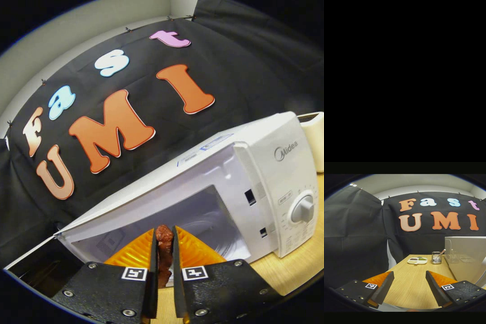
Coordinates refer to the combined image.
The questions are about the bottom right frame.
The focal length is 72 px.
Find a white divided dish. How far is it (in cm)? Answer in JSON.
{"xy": [417, 260], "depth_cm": 60.3}
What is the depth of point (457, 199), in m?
0.708
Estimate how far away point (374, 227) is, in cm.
90.3
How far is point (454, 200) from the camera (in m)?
0.719
